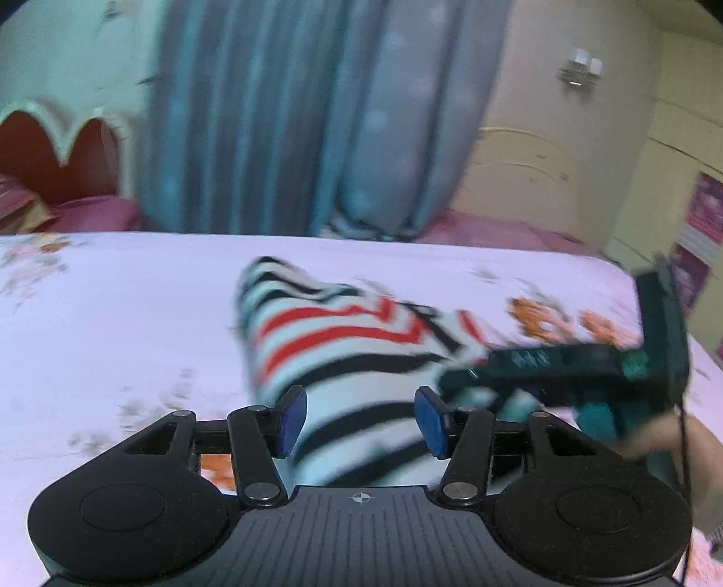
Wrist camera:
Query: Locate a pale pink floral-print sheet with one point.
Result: column 113, row 316
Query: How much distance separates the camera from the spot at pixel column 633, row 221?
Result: Approx. 2.02m
